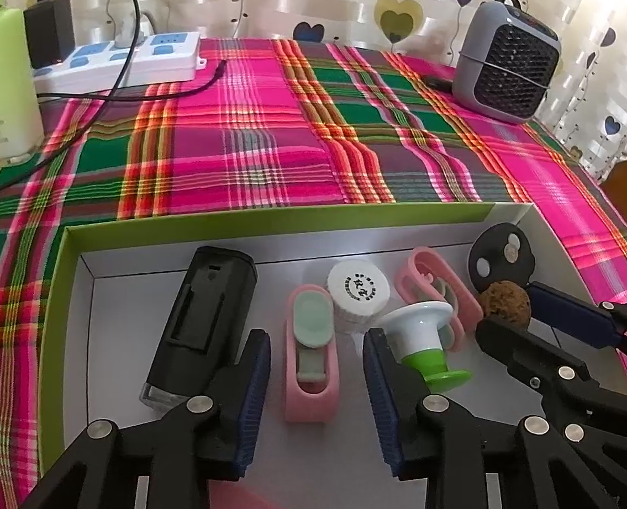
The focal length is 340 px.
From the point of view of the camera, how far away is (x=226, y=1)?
31.5 centimetres

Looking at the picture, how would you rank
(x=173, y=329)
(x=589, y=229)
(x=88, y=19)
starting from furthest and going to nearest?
(x=88, y=19)
(x=589, y=229)
(x=173, y=329)

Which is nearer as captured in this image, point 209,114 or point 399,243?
point 399,243

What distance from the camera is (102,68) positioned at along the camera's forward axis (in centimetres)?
21.3

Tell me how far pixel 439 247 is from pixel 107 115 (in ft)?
0.810

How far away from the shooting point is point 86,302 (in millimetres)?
119

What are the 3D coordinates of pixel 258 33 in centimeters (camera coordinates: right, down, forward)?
(-6.8, -27.4, 35.3)

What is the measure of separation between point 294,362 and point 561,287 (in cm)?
15.4

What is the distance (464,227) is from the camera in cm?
16.9

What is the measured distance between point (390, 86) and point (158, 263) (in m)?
0.289

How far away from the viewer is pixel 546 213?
233mm

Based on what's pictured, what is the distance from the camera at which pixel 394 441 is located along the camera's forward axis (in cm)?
7.1

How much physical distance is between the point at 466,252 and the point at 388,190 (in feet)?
0.202

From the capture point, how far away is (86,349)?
110 millimetres

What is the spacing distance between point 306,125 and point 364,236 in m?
0.122

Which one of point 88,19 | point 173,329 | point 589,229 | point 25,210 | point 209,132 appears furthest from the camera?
point 88,19

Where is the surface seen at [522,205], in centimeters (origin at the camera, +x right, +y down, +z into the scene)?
(12.0, -2.8, 16.8)

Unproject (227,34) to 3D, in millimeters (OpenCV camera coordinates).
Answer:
(-108, -275, 352)

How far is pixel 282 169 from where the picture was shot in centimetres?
19.7

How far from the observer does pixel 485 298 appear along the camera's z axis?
144 mm

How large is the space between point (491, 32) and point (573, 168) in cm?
19.3

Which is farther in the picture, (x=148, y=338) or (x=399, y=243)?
(x=399, y=243)

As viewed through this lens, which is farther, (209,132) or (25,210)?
(209,132)
